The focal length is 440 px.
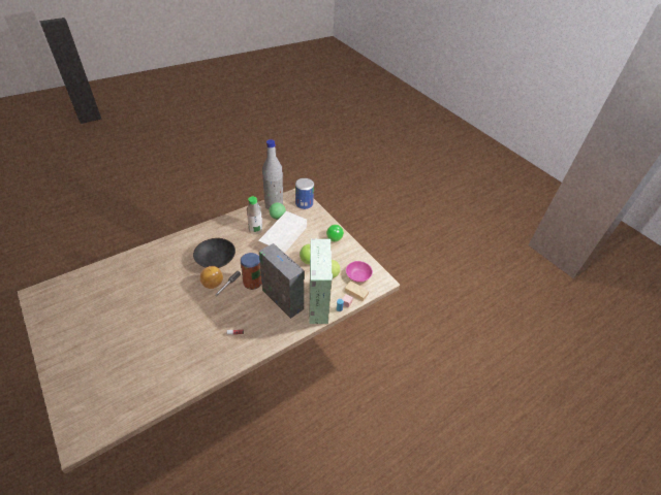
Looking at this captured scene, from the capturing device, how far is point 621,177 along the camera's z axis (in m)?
2.082

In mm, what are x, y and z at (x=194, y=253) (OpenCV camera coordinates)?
(-483, 20, 1548)

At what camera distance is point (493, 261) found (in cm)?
258.2

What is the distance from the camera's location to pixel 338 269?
59.47 inches

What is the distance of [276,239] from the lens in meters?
1.599

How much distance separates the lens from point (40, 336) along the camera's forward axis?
1.321 m

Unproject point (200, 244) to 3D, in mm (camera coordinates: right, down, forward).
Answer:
(-471, -9, 1580)

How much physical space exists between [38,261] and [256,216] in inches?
61.54

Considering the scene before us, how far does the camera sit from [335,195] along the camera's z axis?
293.8cm

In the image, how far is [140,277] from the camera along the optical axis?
1500 mm

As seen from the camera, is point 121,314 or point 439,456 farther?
point 439,456

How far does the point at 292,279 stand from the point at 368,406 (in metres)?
0.920

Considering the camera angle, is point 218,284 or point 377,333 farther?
point 377,333

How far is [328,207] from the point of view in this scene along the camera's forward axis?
112.02 inches

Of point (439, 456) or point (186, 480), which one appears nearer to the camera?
point (186, 480)

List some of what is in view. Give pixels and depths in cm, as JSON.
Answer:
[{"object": "box", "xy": [284, 232], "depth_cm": 162.8}, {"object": "bottle", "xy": [254, 217], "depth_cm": 161.2}, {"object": "bowl", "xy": [358, 271], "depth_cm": 156.6}]

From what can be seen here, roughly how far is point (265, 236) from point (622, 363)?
6.097 ft

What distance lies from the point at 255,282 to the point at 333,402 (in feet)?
2.559
